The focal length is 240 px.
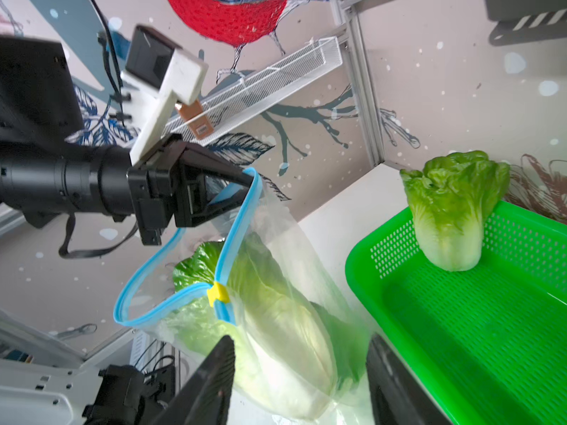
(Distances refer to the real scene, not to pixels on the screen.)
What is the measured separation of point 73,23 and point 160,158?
457 millimetres

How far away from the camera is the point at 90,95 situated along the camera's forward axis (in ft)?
1.61

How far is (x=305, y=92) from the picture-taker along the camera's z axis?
63.4 cm

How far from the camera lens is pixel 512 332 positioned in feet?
1.02

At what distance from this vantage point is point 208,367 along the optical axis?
7.9 cm

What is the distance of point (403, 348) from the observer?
28.5 cm

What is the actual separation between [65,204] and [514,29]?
45.2cm

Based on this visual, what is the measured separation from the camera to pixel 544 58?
32.6 centimetres

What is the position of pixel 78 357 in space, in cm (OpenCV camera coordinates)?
(-55.6, 36.8, 68.9)

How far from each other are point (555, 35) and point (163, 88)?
34.3 cm

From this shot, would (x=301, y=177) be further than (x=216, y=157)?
Yes

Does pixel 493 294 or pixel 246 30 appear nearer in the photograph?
pixel 493 294

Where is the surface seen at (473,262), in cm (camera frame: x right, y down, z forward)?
(30.1, 7.4, 35.8)

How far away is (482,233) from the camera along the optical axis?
33.7cm

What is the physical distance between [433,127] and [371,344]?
0.62m

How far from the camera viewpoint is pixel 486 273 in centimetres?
37.7

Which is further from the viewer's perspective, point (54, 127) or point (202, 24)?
point (202, 24)
